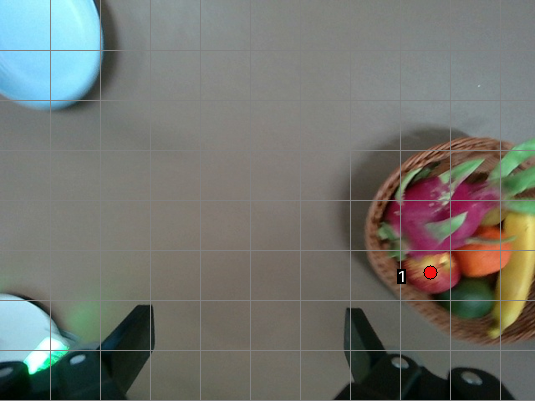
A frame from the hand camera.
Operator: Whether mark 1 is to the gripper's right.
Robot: Yes.
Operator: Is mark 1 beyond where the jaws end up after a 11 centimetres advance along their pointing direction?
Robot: Yes.
